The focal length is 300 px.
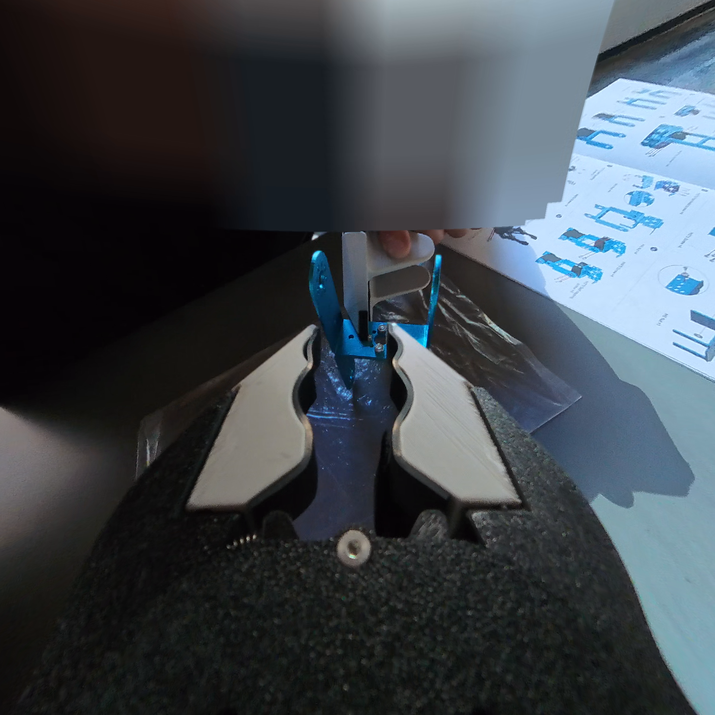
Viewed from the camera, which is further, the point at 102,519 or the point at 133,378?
the point at 133,378

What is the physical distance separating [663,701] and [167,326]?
1.213 ft

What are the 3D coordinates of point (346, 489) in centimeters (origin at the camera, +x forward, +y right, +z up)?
(20.7, -0.8, -9.1)

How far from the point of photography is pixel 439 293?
0.282m

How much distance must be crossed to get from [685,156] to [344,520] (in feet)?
1.587

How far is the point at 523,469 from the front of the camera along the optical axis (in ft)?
0.227

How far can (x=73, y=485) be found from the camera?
9.31 inches

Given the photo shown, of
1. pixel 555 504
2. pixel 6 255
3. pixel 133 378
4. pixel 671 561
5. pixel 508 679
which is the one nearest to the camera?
pixel 508 679

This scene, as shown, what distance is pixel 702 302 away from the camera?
0.776 feet

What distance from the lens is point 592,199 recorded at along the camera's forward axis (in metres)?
0.310

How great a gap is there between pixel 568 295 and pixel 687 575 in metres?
0.197

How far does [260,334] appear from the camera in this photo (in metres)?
0.288

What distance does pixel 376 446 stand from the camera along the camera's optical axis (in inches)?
8.62

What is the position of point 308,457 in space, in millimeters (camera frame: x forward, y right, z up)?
(72, -12, -24)

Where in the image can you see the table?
(619, 406)

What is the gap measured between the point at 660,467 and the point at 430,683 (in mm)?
234

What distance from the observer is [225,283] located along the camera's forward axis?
33.3 cm

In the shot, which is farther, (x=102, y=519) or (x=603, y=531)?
(x=102, y=519)
